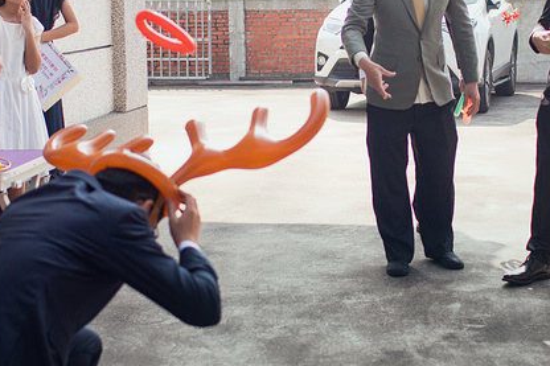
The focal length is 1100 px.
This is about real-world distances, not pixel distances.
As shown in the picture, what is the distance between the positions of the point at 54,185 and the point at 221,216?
5344mm

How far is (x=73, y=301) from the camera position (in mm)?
2841

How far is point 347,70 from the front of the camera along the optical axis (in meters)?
14.1

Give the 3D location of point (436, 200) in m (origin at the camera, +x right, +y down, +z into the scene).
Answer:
(0.97, 0.10, 6.59)

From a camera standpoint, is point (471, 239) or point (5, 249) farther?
point (471, 239)

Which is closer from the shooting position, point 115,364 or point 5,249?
point 5,249

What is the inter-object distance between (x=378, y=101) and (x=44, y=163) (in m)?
2.19

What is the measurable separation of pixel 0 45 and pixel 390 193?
7.84ft

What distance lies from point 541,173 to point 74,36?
4.38 m

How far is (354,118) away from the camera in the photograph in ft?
45.4

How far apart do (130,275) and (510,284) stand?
12.4 ft

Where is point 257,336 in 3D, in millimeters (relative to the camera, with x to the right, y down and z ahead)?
(-85, 744, 5423)

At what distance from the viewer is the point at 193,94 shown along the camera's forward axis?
56.9 feet

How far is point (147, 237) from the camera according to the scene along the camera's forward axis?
285 cm

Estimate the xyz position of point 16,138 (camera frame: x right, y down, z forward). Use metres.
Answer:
(-1.43, -0.25, 6.12)

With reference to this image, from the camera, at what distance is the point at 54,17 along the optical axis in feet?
23.5

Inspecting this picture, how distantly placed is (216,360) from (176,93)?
1269 centimetres

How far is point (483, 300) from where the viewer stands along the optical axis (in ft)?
19.4

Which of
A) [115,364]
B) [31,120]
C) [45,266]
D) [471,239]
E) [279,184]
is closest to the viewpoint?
[45,266]

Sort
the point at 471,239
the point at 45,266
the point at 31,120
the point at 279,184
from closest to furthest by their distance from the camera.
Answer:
1. the point at 45,266
2. the point at 31,120
3. the point at 471,239
4. the point at 279,184

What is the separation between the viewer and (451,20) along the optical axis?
6.55m

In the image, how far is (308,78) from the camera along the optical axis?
18823mm

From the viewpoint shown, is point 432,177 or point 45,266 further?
point 432,177
